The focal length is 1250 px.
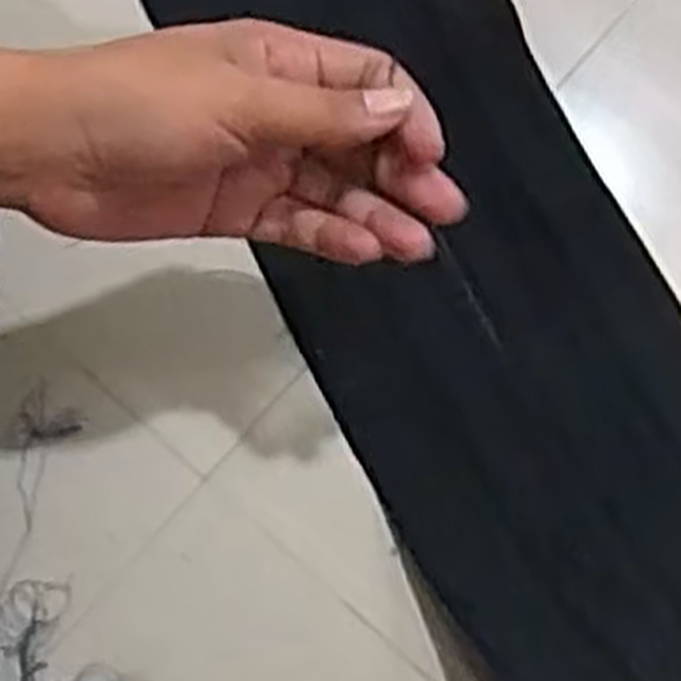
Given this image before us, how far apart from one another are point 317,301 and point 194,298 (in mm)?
59

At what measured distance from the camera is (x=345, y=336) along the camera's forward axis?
595 millimetres

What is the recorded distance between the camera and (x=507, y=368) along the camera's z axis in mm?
585

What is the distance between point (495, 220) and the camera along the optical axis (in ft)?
1.958

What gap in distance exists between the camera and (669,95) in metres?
0.621

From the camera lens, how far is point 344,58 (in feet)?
1.534

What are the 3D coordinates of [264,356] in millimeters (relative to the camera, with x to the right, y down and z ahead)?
(-36, 7, 598)

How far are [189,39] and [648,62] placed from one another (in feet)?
0.926

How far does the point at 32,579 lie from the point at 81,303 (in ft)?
0.419

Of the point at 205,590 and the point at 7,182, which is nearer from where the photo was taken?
the point at 7,182

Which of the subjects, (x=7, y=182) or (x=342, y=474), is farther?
(x=342, y=474)

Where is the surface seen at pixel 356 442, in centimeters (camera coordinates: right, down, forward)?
(0.8, 4.7, 59.2)

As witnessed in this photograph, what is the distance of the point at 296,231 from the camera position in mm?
483

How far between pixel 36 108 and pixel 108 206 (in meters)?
0.047

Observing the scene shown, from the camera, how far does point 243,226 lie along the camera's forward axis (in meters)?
0.480

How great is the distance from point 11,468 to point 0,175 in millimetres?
190

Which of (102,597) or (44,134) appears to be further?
(102,597)

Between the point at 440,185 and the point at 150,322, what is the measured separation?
19.4 cm

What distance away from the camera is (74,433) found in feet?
1.923

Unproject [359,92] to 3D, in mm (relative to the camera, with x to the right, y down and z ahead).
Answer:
(7, -91, 454)

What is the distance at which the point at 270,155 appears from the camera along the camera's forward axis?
47.8 centimetres
